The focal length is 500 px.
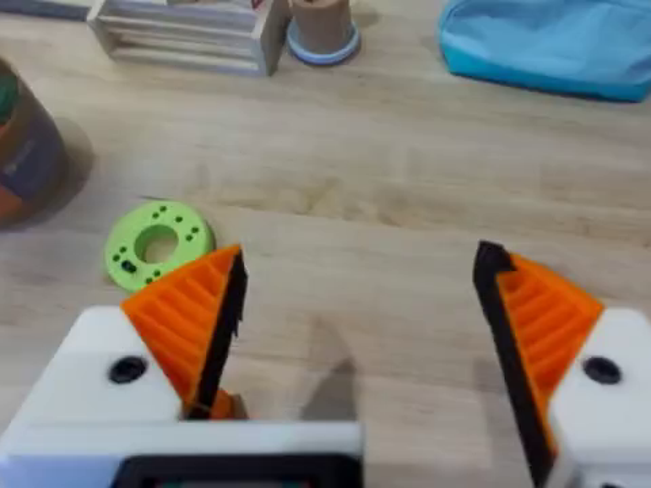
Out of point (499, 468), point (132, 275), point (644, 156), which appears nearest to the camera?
point (499, 468)

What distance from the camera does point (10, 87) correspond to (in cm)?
40.2

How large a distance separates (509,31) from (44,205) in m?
0.477

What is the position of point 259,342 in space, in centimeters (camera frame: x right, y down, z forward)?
(-5.4, 8.1, 41.4)

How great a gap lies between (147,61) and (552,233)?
46.0 centimetres

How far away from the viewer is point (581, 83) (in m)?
0.485

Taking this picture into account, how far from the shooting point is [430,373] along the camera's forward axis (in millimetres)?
394

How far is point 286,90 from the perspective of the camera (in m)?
0.530

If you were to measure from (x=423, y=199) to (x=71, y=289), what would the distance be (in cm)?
32.4

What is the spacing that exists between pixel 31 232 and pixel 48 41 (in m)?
0.251

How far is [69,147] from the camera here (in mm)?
512

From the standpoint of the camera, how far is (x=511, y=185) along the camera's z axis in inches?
18.26

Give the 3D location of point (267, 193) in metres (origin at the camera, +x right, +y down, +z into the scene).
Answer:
(-0.054, -0.048, 0.475)

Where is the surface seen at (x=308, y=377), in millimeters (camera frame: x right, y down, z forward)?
(-13, 107, 400)

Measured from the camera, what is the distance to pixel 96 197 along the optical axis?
484mm

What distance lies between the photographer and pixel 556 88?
50.0 centimetres

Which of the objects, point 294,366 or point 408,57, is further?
point 408,57

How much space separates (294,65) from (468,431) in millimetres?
405

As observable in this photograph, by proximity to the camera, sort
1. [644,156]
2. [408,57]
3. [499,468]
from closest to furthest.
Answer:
[499,468], [644,156], [408,57]

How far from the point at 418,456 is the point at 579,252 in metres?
0.226

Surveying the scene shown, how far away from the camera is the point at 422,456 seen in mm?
369

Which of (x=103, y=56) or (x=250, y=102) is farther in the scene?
(x=103, y=56)

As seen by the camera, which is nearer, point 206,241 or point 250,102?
point 206,241
